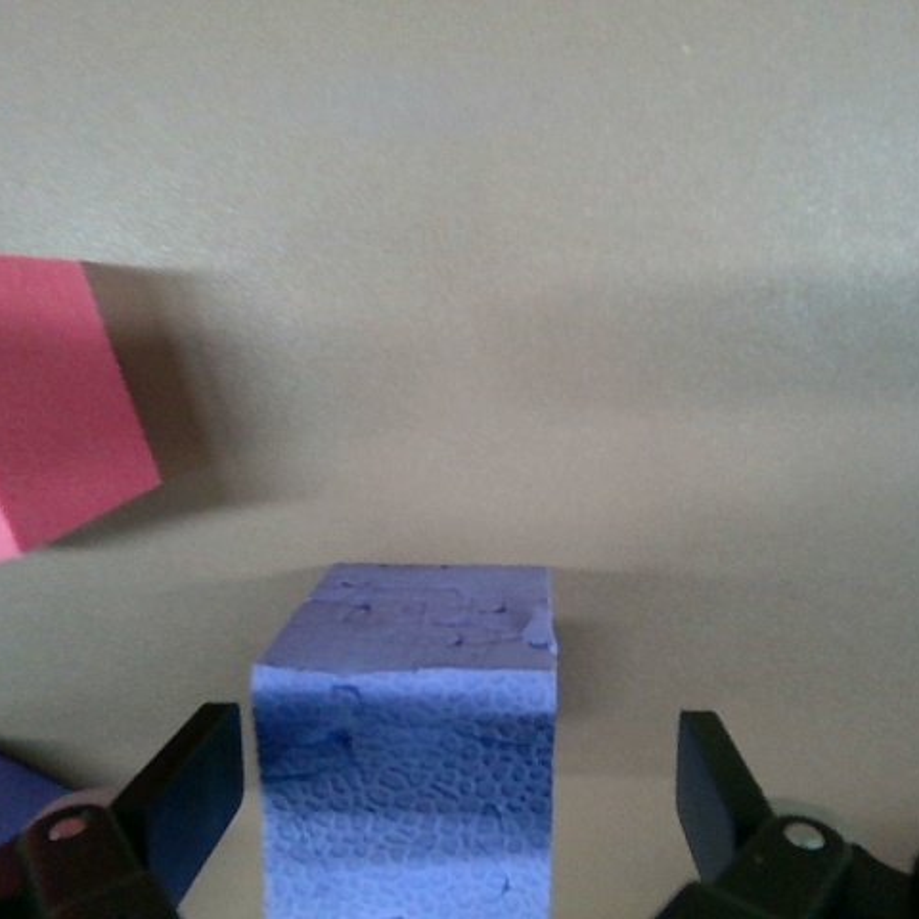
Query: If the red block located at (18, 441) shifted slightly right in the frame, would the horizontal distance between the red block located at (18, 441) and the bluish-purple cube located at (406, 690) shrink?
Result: yes
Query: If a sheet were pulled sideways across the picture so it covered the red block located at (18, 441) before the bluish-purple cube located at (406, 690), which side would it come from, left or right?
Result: left
